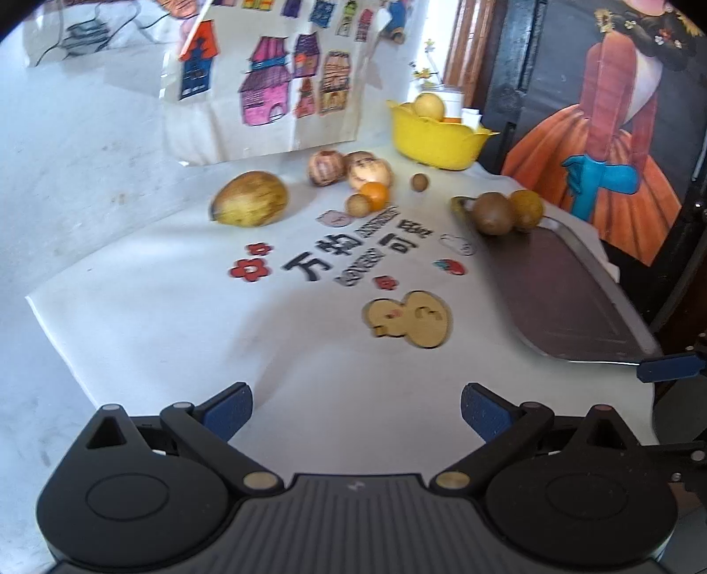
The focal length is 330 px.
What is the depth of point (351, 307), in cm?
22.8
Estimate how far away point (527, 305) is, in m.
0.269
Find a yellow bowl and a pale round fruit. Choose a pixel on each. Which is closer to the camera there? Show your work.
Yellow bowl: pixel (431, 142), depth ≈ 50.4 cm
Pale round fruit: pixel (325, 168), depth ≈ 37.3 cm
Compare the depths: 37.3 < 50.4
Closer to the camera: pale round fruit
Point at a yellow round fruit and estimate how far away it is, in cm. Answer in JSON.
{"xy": [254, 200], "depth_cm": 25.7}
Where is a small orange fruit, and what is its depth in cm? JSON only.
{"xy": [376, 192], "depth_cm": 34.3}
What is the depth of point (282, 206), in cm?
27.9
